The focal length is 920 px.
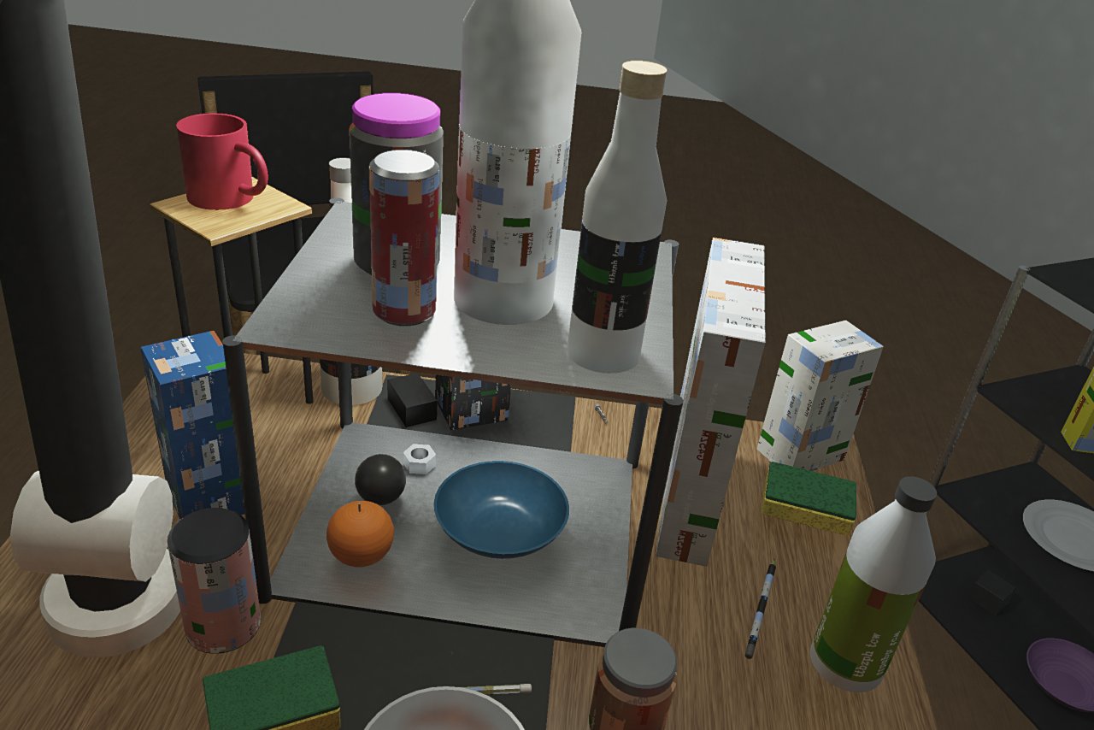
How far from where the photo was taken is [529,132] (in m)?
0.68

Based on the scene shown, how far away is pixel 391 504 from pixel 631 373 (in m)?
0.38

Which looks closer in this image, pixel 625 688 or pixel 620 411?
pixel 625 688

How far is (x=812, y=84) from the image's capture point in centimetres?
450.2

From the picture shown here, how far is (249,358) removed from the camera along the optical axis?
47.51 inches

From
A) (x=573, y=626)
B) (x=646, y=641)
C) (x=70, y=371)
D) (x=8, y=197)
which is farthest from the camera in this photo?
(x=573, y=626)

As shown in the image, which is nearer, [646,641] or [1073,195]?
[646,641]

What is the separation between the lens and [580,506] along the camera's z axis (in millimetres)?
1016

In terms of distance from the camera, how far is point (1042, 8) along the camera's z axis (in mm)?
3311

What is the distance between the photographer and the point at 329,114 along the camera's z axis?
7.706 feet

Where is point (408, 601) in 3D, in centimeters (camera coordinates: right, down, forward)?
(-13.3, 22.7, 88.4)

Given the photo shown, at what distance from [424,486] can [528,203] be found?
0.42 metres

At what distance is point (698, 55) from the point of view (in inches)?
211.59

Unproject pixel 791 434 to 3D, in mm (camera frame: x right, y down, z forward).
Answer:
(286, 82, 1077)

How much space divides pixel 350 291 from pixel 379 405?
0.37 metres

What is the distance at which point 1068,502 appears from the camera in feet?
6.71

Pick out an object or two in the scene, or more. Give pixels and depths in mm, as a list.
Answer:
- can [404,236]: 707 mm

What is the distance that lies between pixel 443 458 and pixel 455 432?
2.22 inches
